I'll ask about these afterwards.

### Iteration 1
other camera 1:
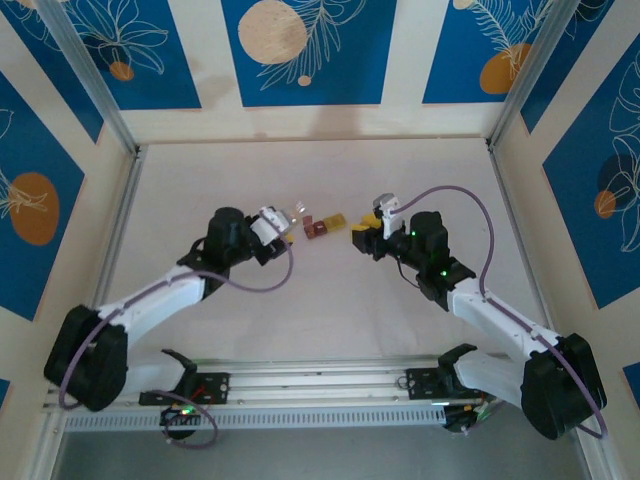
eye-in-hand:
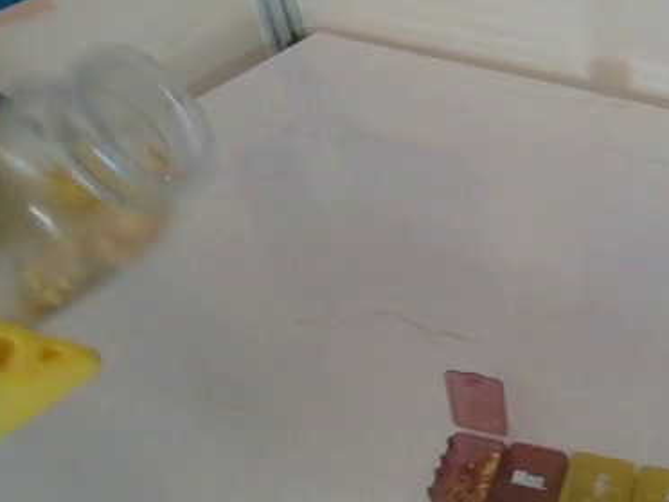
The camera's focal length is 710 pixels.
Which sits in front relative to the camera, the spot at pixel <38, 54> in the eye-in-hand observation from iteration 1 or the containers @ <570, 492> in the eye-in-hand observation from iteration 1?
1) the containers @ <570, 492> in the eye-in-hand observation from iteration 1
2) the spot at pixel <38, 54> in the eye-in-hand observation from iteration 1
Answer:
1
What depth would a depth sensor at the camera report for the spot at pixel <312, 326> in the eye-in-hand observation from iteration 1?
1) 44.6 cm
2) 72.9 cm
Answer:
1

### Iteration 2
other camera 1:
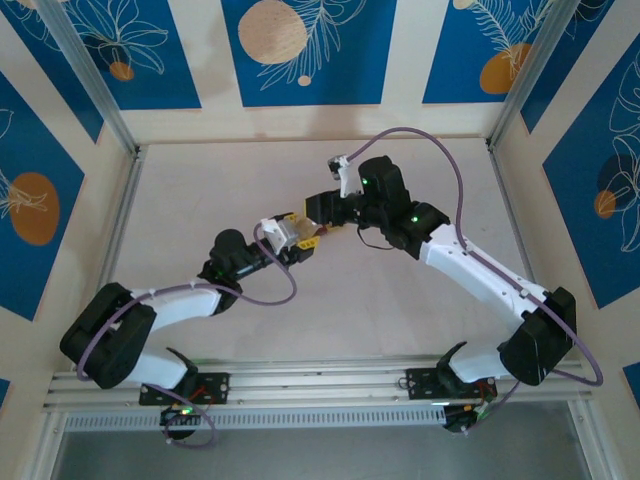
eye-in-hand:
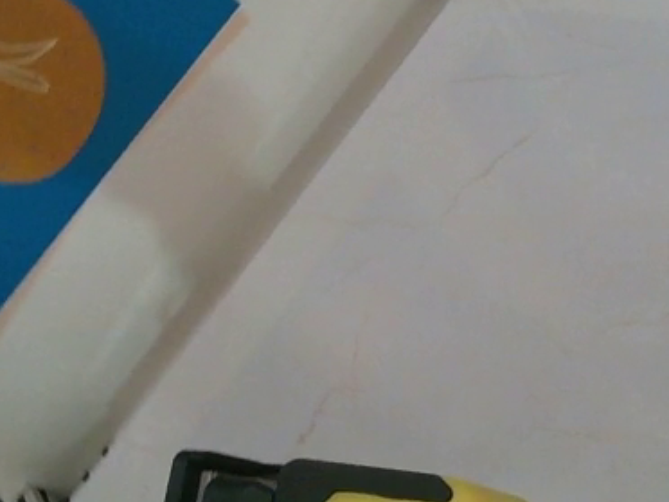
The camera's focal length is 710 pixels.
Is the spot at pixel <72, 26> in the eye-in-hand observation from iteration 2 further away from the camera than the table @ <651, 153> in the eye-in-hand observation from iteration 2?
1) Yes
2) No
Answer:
1
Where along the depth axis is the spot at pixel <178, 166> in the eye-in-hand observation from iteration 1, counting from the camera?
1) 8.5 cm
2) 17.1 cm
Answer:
2
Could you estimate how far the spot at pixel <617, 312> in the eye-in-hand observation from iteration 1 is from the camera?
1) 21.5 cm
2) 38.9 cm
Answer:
2
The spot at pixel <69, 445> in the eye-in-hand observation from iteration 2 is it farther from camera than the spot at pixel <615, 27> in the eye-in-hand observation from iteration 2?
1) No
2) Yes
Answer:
2
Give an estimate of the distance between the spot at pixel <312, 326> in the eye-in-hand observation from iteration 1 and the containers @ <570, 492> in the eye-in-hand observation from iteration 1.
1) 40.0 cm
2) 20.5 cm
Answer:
2
